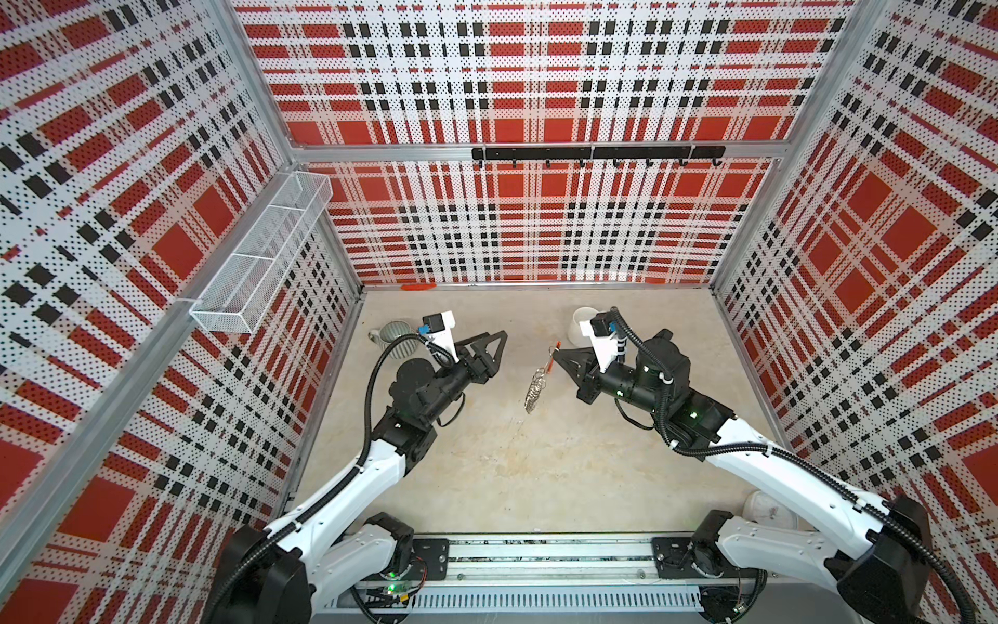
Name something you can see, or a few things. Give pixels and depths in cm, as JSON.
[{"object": "white wire basket", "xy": [229, 305], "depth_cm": 69.0}]
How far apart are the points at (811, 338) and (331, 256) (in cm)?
128.5
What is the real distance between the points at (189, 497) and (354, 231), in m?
0.749
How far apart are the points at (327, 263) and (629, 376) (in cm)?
94.7
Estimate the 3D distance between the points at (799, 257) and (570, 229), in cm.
58.5
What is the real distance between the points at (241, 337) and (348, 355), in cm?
32.7
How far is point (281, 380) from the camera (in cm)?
90.5
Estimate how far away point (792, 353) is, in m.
0.941
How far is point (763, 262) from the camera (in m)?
1.052
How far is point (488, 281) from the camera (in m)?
1.304
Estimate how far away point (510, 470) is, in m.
0.863
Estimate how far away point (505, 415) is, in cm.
95.5
